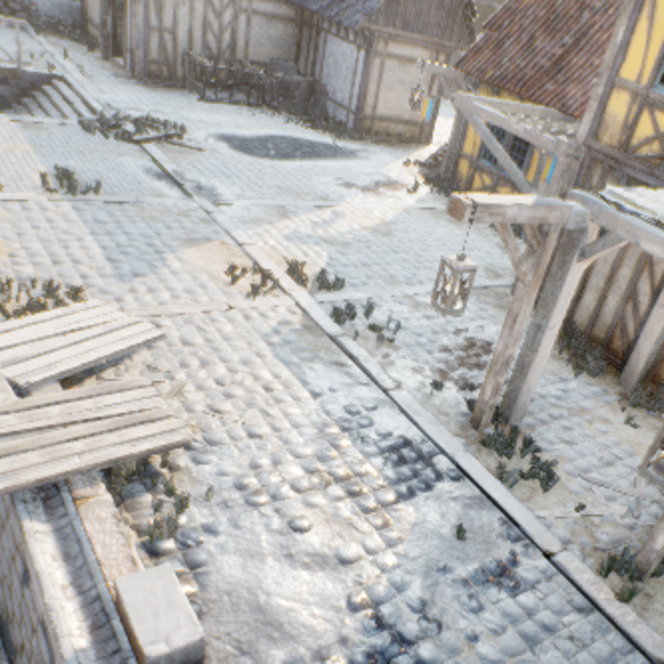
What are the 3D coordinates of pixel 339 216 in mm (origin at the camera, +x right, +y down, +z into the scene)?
(276, -2404, 14241)

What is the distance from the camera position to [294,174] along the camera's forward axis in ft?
53.3

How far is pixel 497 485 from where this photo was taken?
274 inches

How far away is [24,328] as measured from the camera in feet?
26.6

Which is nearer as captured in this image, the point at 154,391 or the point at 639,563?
the point at 639,563

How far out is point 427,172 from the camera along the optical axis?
60.9ft

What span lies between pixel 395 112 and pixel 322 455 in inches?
653

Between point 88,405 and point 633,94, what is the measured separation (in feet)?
28.5

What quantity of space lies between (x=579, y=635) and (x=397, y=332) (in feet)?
18.3

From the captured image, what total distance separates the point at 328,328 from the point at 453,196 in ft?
13.0

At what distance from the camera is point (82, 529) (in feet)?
18.5

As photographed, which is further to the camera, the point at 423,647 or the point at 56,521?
the point at 56,521

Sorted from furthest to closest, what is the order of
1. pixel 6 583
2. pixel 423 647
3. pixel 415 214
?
pixel 415 214 → pixel 6 583 → pixel 423 647

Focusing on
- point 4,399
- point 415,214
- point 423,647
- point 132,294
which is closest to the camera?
point 423,647

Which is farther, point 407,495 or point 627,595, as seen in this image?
point 407,495

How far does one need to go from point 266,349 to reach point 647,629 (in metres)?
5.75

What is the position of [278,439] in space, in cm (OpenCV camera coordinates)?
(-56, 123, 722)

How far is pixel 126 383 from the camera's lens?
23.8ft

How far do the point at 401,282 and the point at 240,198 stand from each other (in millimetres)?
4208

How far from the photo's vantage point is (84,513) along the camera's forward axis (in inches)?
225

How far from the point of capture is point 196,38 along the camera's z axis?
2164 centimetres

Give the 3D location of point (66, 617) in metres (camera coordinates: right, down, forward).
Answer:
(-1.95, 2.16, 4.91)

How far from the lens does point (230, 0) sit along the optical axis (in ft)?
70.7
